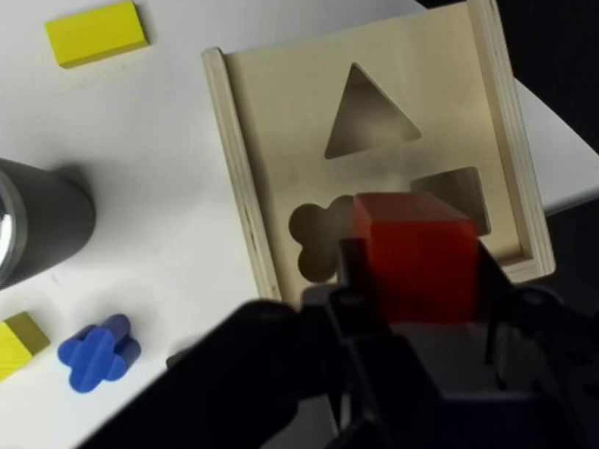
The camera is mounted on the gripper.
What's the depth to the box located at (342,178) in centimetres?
25.5 cm
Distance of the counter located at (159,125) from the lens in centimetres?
37.3 cm
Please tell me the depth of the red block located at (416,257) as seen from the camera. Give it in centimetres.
14.5 cm
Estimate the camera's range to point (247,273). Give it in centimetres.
38.2 cm
